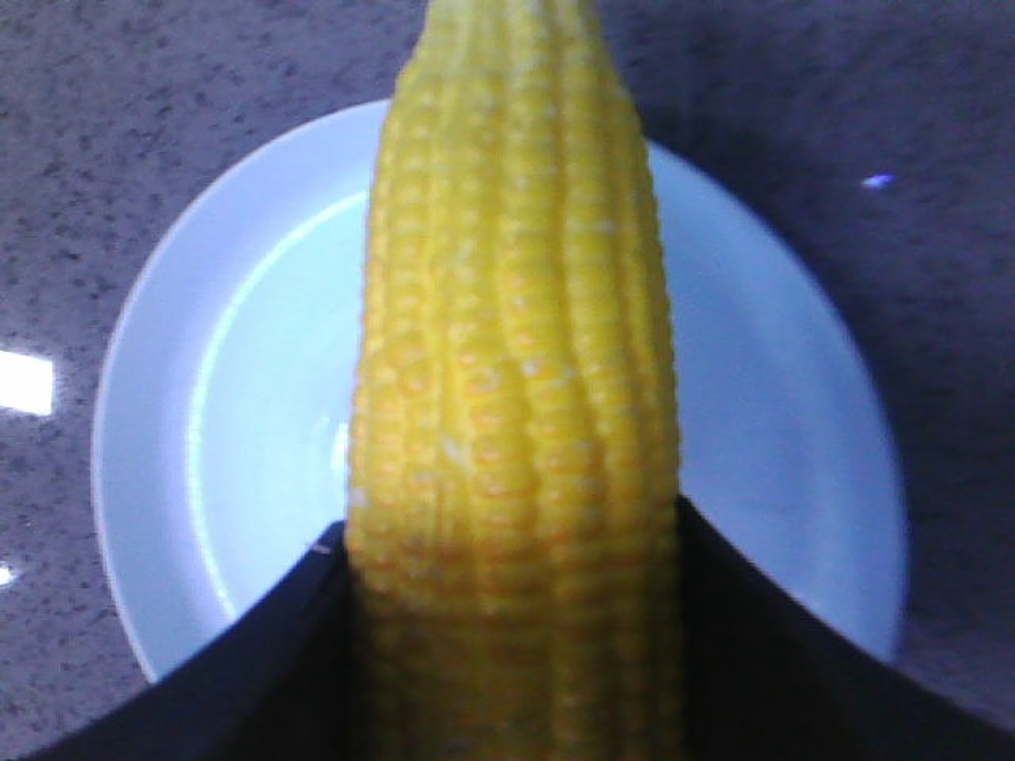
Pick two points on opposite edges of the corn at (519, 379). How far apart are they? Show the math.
Physical size ≈ 4.2 cm
Edge pixels: (357, 382), (672, 378)
Apparent size = √((672 - 357)² + (382 - 378)²) = 315 px
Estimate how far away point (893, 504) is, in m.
0.158
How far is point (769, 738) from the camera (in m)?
0.073
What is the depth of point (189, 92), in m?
0.211
